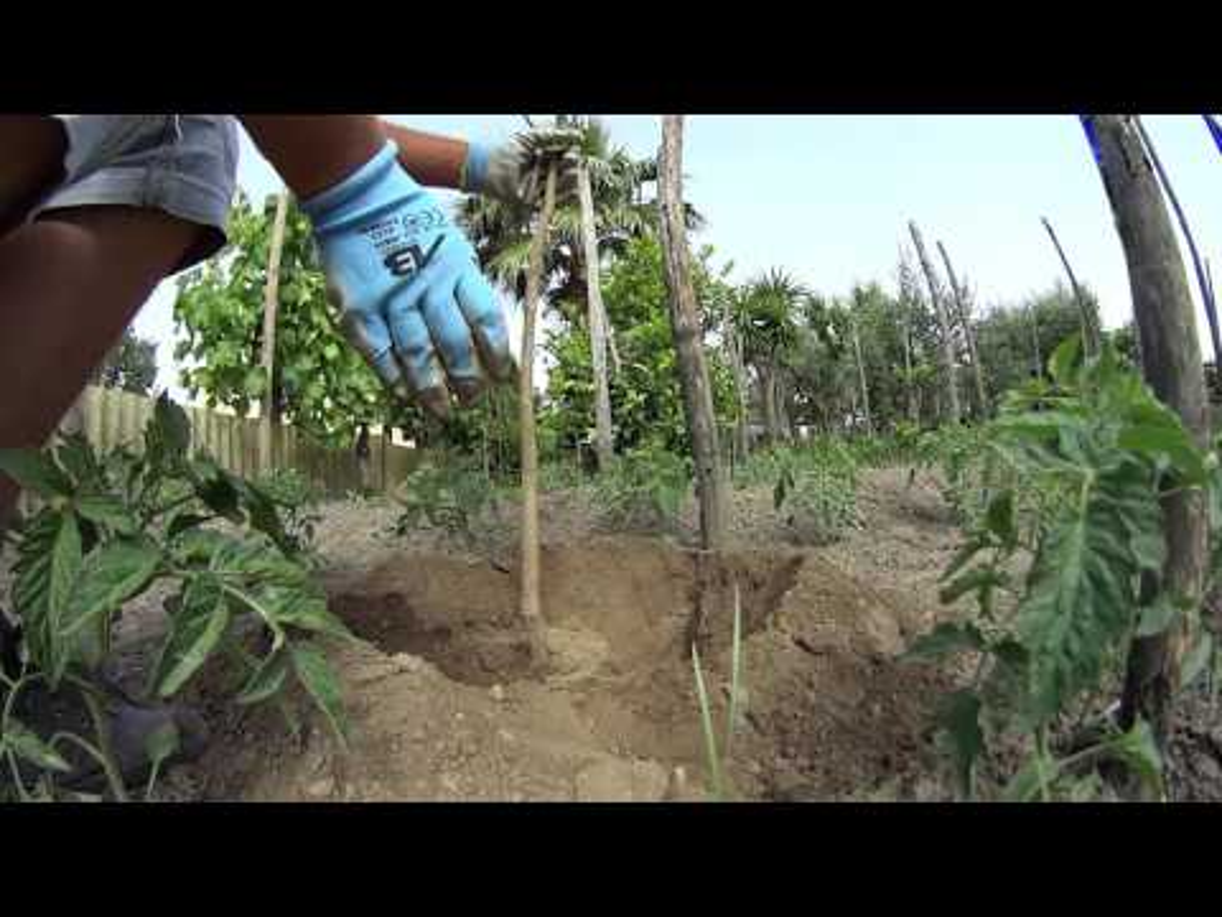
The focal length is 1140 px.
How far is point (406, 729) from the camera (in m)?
0.86
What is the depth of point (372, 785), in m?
0.81
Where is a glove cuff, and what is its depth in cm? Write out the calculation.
Pixel: (357, 189)
Edge pixels: (311, 217), (398, 164)
Size in pixels = √((398 − 311)² + (217 − 164)²) = 102 px
True size ≈ 9.0 cm
Depth = focal length × true size ÷ size in pixels = 1140 × 9.0 ÷ 102 = 100.6 cm
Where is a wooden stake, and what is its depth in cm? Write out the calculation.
Pixel: (528, 434)
Edge pixels: (533, 658), (553, 164)
Size in pixels = √((553 − 533)² + (658 − 164)²) = 494 px
True size ≈ 55.3 cm
Depth = focal length × true size ÷ size in pixels = 1140 × 55.3 ÷ 494 = 127.6 cm
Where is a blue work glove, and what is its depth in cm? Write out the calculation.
Pixel: (408, 286)
Edge pixels: (347, 179), (472, 398)
Size in pixels = √((472 − 347)² + (398 − 179)²) = 252 px
True size ≈ 23.1 cm
Depth = focal length × true size ÷ size in pixels = 1140 × 23.1 ÷ 252 = 104.5 cm
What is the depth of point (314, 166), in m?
0.97
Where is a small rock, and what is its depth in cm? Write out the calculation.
Pixel: (622, 783)
Edge pixels: (576, 783), (668, 780)
Size in pixels = √((668 − 576)² + (783 − 780)²) = 92 px
True size ≈ 6.5 cm
Depth = focal length × true size ÷ size in pixels = 1140 × 6.5 ÷ 92 = 80.5 cm
